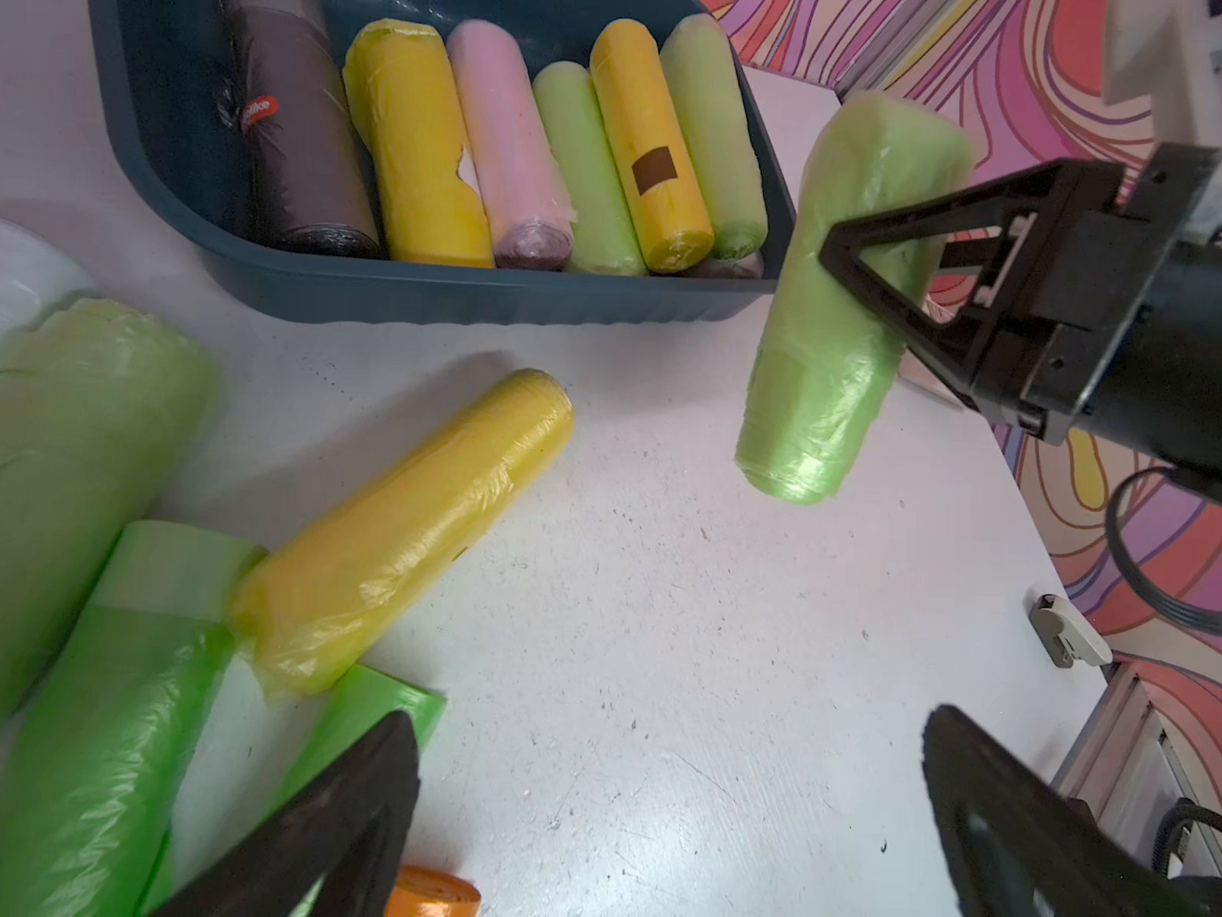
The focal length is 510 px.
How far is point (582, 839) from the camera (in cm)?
24.4
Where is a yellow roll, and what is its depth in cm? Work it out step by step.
Pixel: (414, 533)
Opposite edges: (361, 489), (444, 573)
Apparent span = sqrt((444 - 361)^2 + (573 - 489)^2) = 118 px
Real span ≈ 4.5 cm
Depth = focal length * real span / apparent span = 510 * 4.5 / 118 = 19.4 cm
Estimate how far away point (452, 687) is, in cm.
23.5
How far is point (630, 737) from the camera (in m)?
0.27
